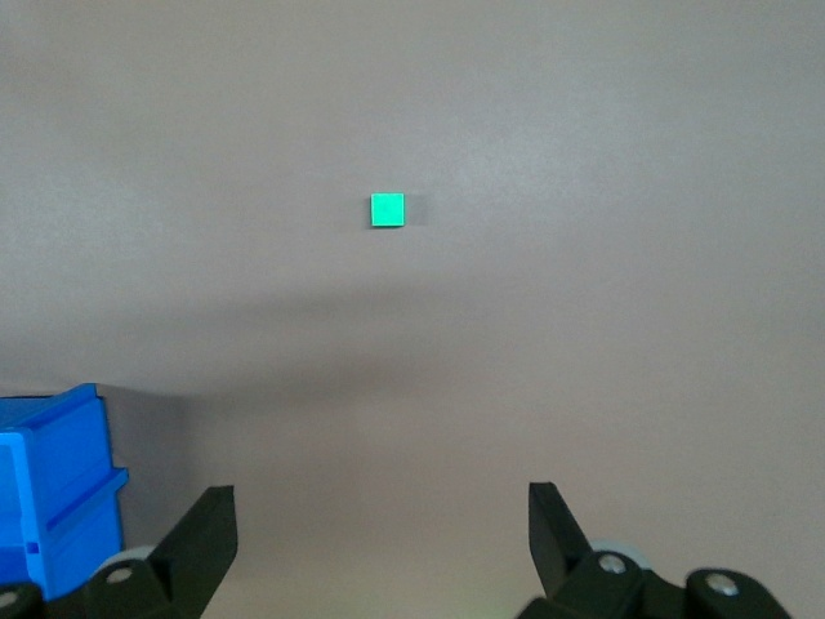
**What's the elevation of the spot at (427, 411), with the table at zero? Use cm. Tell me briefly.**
Measured up from the table, the spot at (427, 411) is at 0.0 centimeters.

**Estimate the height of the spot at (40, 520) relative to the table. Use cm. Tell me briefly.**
Relative to the table, the height of the spot at (40, 520) is 14.5 centimeters.

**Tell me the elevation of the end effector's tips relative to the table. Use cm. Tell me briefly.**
The fingertips are 43.9 centimeters off the table.

